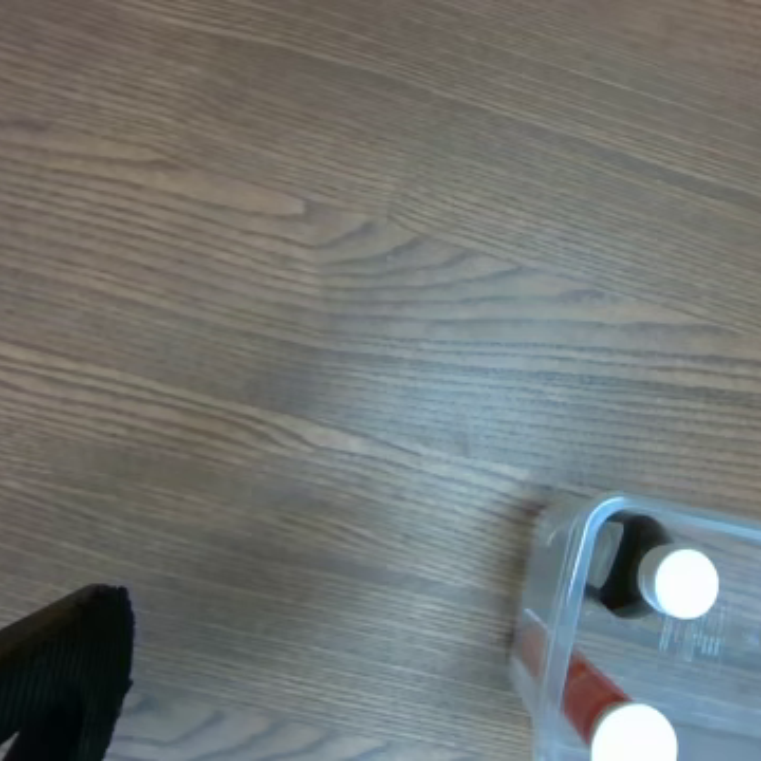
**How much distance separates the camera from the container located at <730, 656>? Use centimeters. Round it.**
Looks like 42 cm.

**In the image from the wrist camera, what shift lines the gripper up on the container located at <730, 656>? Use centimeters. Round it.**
Roughly 17 cm to the right and 26 cm down.

